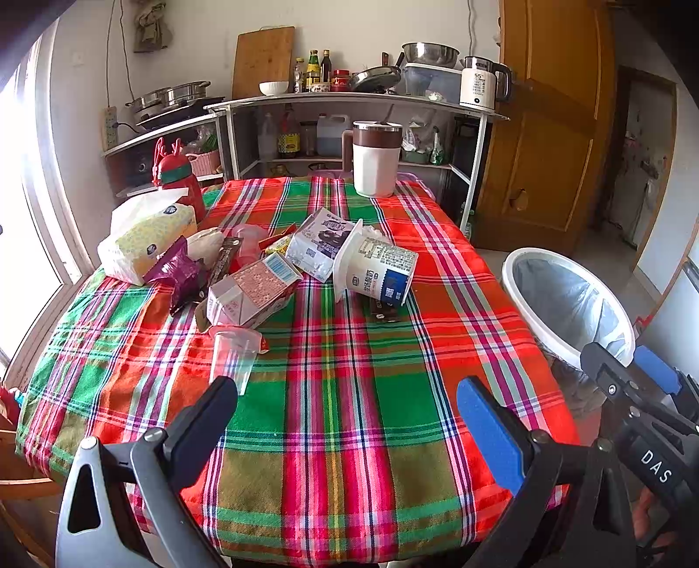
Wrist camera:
**Question:** Need depth of the surface at (303, 254) from the camera. Report lengths in centimetres.
**Answer:** 26 cm.

**Question:** I'd like the distance from the camera to the surface at (439, 113). Report lengths in centimetres.
**Answer:** 109 cm.

**Question:** Which one's nearer, the surface at (360, 242) or the surface at (541, 278)?
**Answer:** The surface at (360, 242).

